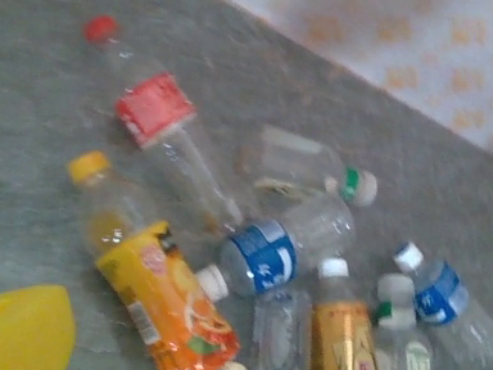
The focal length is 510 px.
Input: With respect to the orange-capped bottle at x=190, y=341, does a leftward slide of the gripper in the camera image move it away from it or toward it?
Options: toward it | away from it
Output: toward it
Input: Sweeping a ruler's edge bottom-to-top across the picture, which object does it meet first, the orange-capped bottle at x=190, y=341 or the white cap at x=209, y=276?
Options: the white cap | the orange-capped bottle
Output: the orange-capped bottle
